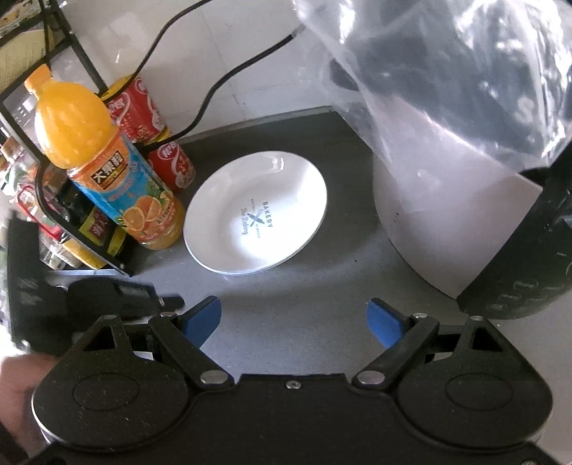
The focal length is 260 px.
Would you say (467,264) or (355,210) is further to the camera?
(355,210)

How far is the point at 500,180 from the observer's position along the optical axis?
0.095 m

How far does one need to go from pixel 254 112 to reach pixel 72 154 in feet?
0.858

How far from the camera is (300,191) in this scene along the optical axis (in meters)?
0.320

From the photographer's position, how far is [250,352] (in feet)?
0.811

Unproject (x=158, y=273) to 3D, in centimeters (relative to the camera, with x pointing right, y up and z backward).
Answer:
(-18.3, -5.1, -32.7)

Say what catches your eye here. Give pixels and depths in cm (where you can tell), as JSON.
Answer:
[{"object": "juice bottle", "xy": [107, 167], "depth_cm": 22.2}, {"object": "plastic bag", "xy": [447, 72]}, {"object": "white plate", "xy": [255, 212], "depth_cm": 32.9}]

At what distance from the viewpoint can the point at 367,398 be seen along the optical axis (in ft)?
0.161

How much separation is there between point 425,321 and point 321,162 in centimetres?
30.2

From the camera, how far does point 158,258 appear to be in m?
0.341

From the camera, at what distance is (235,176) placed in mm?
353

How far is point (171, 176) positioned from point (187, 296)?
0.614ft

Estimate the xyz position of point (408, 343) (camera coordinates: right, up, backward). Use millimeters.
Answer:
(35, -32, -70)

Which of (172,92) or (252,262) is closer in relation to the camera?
(252,262)

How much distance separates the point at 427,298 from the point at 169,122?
1.383 ft

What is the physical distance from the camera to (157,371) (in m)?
0.054

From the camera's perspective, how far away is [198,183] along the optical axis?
15.67 inches

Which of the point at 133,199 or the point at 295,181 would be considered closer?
the point at 133,199
